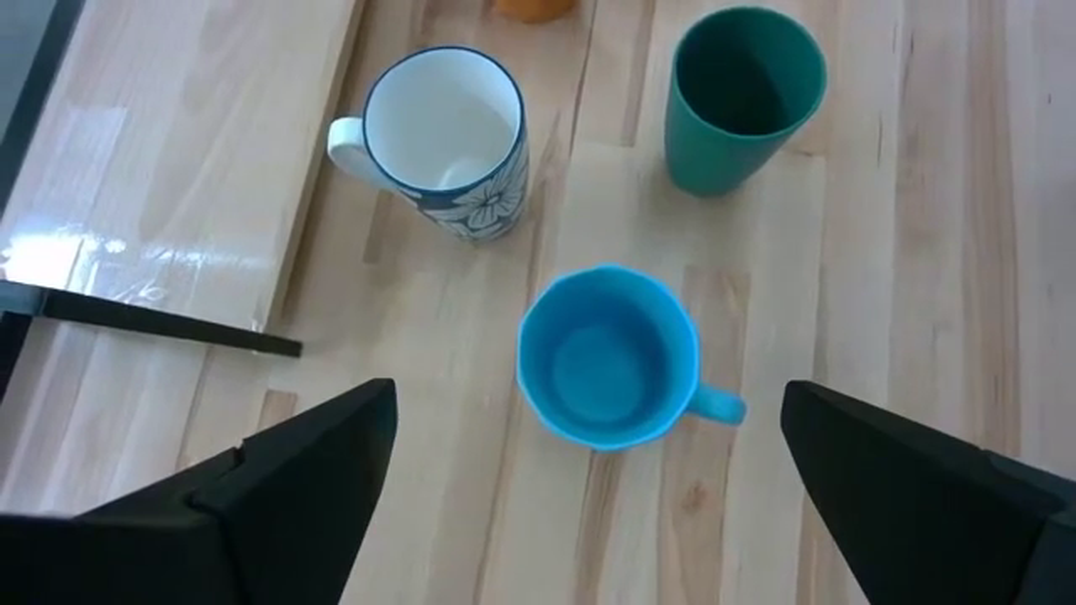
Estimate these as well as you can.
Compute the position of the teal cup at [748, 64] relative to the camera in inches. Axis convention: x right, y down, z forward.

4.8, -5.6, 12.5

